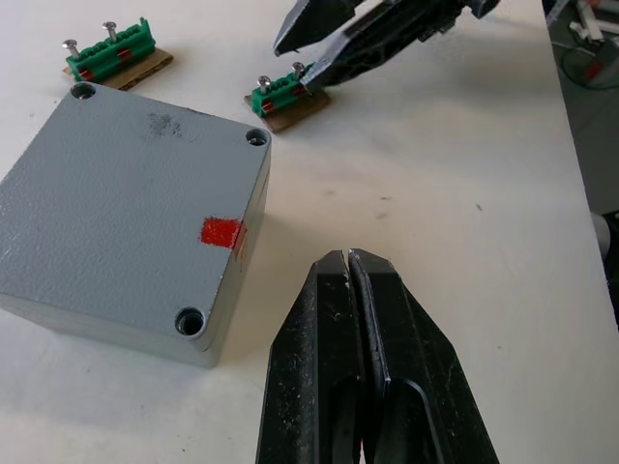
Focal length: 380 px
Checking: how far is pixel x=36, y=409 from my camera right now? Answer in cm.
13.2 centimetres
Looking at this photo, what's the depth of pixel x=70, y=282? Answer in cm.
10.1 centimetres
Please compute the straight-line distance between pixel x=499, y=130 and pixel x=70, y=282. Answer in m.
0.238 metres
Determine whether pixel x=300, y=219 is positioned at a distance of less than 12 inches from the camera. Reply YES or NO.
YES
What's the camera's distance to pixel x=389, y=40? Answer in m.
0.182 metres
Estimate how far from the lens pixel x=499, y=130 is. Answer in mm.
234 millimetres
